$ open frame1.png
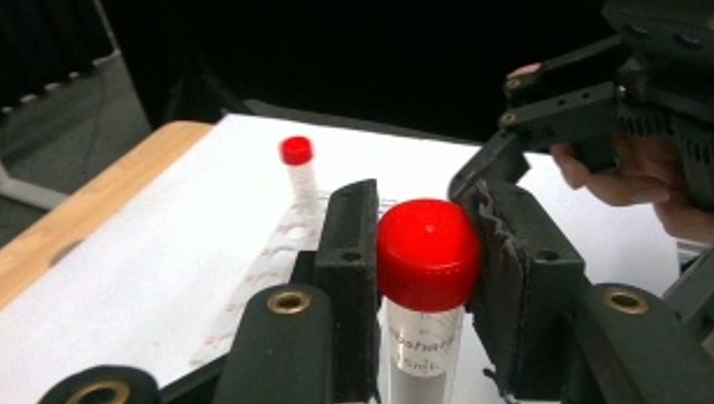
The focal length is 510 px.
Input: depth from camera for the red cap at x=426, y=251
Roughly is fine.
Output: 8 cm
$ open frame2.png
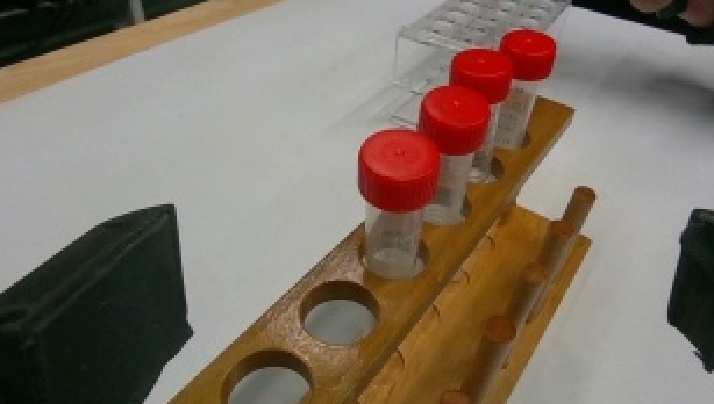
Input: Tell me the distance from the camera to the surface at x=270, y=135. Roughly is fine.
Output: 36 cm
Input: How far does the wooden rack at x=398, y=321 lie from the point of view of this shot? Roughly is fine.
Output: 14 cm
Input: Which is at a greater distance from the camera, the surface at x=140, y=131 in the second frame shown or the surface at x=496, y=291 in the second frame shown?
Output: The surface at x=140, y=131 in the second frame shown
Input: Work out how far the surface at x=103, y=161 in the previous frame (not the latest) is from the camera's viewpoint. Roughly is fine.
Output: 176 cm
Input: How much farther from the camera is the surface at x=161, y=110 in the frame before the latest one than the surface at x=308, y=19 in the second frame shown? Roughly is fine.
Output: 102 cm
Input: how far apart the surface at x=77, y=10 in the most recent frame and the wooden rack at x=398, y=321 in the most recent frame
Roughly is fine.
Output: 227 cm
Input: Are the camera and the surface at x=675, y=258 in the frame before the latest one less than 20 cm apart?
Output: Nope
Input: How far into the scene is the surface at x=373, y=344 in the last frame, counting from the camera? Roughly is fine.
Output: 14 cm
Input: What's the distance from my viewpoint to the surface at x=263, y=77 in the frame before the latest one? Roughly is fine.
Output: 137 cm
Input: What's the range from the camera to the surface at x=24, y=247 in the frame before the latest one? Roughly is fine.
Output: 51 cm
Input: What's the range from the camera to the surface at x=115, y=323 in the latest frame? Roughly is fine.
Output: 7 cm
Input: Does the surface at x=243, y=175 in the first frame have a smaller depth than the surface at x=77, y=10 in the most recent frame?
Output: Yep
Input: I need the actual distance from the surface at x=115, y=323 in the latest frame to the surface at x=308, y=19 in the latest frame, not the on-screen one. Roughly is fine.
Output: 50 cm
